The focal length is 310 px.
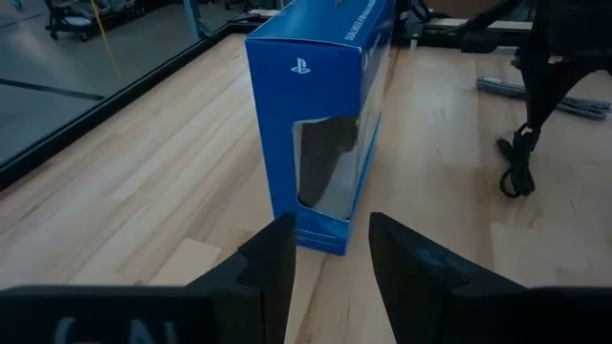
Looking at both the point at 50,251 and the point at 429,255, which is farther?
the point at 50,251

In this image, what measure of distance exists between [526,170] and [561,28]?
0.493 feet

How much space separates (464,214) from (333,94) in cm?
21.4

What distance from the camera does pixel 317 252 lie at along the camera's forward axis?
0.28m

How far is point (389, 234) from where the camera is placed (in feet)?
0.28

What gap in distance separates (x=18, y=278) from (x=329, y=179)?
0.29 m

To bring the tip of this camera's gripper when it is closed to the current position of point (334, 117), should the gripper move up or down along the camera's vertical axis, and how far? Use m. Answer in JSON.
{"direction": "up", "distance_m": 0.054}

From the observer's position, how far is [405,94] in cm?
49.8

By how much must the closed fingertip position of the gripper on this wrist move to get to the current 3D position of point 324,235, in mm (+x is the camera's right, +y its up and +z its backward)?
(4, -33, -161)

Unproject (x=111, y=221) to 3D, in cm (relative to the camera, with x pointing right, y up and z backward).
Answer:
(-20.6, -4.8, -32.2)

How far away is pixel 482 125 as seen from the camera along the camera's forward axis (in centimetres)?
42.3

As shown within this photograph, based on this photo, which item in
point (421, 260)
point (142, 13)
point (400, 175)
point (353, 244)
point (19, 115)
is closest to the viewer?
point (421, 260)

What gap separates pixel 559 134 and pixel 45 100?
3.26 m

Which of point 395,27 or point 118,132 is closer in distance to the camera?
point 118,132

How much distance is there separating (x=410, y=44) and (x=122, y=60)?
3.28 meters

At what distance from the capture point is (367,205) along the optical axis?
1.064 feet

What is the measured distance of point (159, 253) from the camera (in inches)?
11.39

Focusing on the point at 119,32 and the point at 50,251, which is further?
the point at 119,32

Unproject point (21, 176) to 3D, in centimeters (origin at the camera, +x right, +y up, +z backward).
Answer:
(-35.5, -0.1, -37.9)

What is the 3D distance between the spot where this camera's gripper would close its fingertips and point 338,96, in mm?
93

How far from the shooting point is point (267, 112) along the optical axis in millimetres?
199

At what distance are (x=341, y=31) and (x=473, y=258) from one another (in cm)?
22.6

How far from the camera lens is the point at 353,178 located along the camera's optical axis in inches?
8.98

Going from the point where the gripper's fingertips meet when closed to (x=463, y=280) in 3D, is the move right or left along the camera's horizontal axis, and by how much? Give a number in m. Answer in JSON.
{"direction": "right", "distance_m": 0.021}

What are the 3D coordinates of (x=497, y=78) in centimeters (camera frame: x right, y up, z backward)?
(32.2, 16.4, -52.3)

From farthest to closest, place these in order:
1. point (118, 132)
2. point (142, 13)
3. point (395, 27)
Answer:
point (142, 13), point (395, 27), point (118, 132)

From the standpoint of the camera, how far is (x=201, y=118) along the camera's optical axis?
1.522ft
